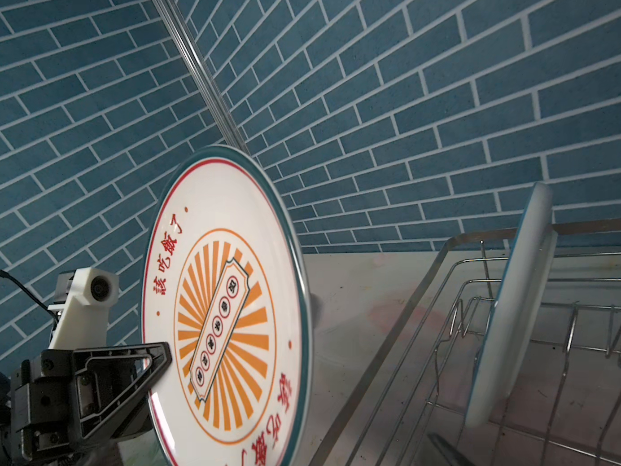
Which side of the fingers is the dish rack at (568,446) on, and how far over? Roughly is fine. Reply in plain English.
Lining my fingers up with the dish rack takes a sideways move of 268 millimetres to the right.
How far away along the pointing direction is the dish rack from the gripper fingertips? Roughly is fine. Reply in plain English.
Moving straight along its axis, the tool tip reaches the level of the dish rack after 111 millimetres.
